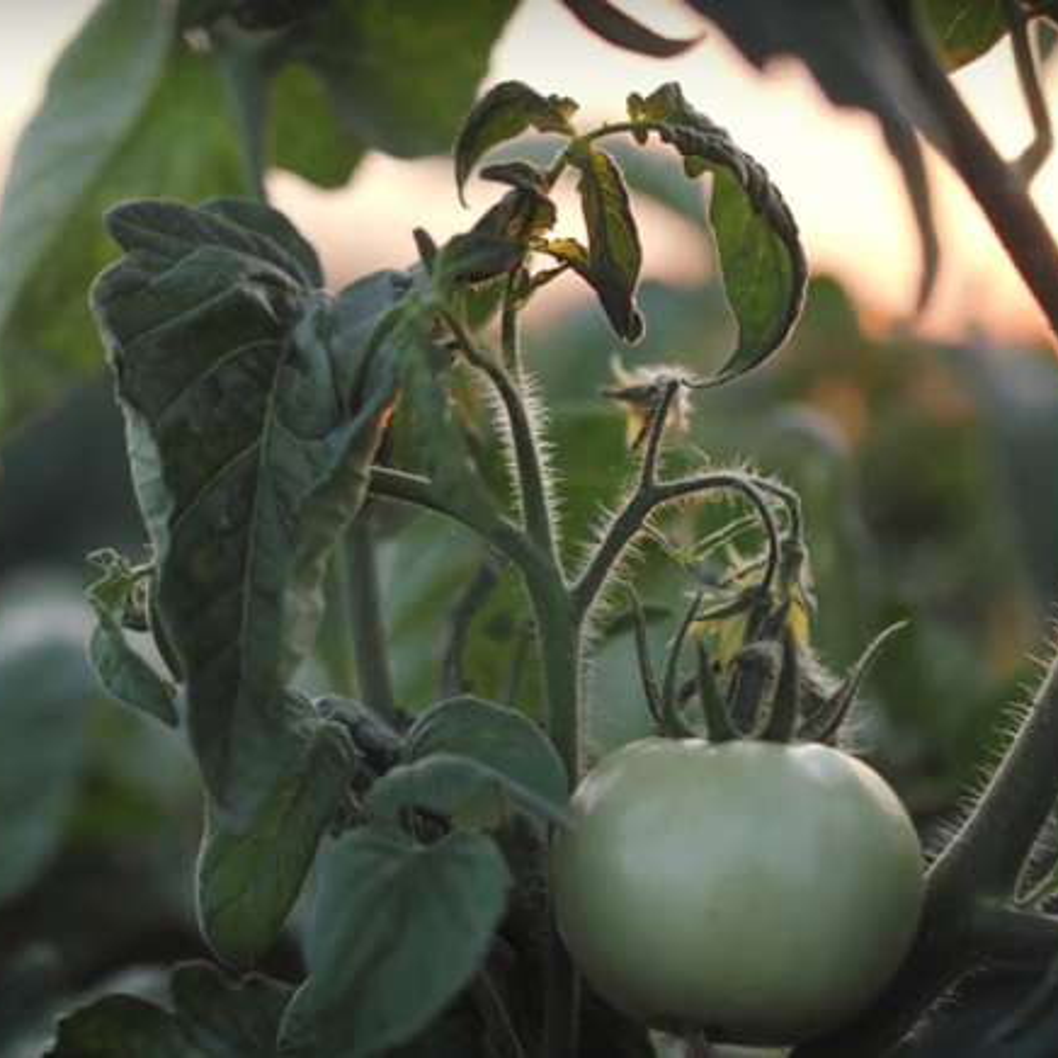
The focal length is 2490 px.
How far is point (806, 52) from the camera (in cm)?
32.9
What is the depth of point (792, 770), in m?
0.366
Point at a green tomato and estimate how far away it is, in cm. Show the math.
Location: (736, 889)
Edges: (556, 869), (920, 899)
Span in pixels = sqrt((920 - 556)**2 + (899 - 869)**2) = 365 px
Real span ~ 5.3 cm
Distance from the camera = focal length * real span / span in pixels = 2490 * 5.3 / 365 = 36.2 cm
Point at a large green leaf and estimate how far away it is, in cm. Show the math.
Location: (246, 515)
Edges: (231, 202), (260, 952)
Span in pixels = sqrt((260 - 231)**2 + (952 - 202)**2) = 751 px
Real span ~ 11.2 cm
Distance from the camera = focal length * real span / span in pixels = 2490 * 11.2 / 751 = 37.1 cm
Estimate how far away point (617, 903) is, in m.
0.364
